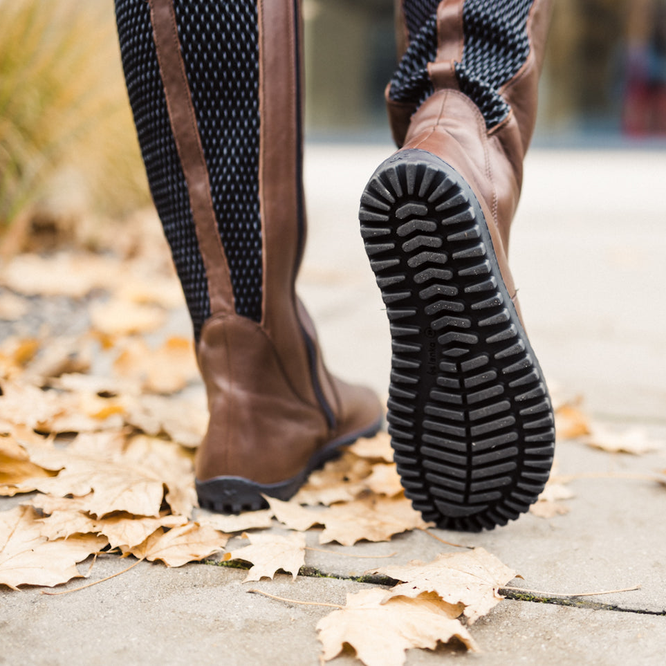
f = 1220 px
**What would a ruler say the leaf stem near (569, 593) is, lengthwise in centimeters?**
About 8.2 centimeters.

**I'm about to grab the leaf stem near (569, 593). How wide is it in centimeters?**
About 0.2 centimeters.

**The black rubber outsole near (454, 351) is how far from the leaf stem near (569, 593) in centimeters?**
About 15.5 centimeters.

